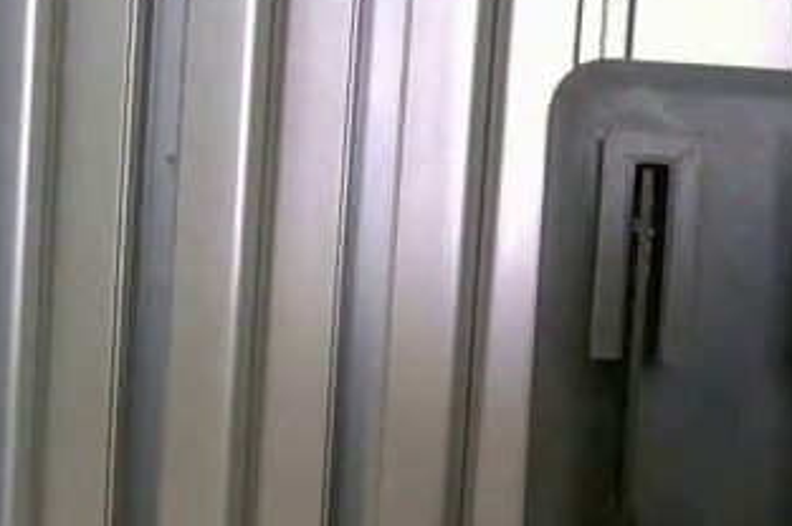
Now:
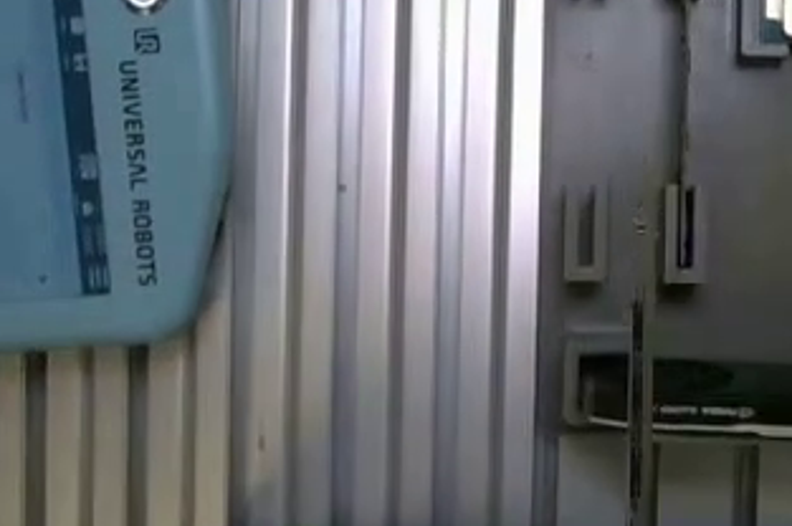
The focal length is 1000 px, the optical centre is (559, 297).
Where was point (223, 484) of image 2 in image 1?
out of view
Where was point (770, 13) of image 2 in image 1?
out of view
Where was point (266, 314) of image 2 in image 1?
out of view
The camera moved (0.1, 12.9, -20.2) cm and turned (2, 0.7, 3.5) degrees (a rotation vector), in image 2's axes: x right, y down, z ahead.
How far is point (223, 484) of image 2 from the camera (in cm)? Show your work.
Match in image 1: out of view, so can't triangulate
Depth ≈ 38.7 cm
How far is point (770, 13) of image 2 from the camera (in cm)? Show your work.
Match in image 1: out of view, so can't triangulate
Depth ≈ 36.5 cm
